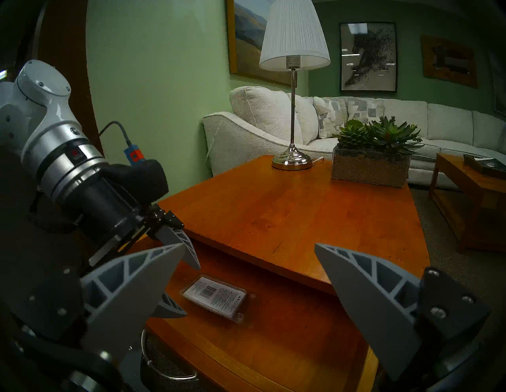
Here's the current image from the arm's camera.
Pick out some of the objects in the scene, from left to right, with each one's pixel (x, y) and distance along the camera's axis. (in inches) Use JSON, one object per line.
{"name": "clear plastic package", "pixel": [224, 299], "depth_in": 12.3}
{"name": "gold framed painting", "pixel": [246, 19], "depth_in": 45.9}
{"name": "wooden coffee table", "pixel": [255, 226], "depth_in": 14.0}
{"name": "beige sofa", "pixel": [260, 126], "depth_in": 40.5}
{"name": "table lamp", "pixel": [294, 40], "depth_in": 18.5}
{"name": "patterned throw pillow", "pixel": [332, 113], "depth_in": 77.7}
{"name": "patterned throw pillow", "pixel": [366, 110], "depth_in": 85.0}
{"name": "black framed picture", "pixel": [368, 51], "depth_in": 86.6}
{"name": "green succulent planter", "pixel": [390, 170], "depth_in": 18.4}

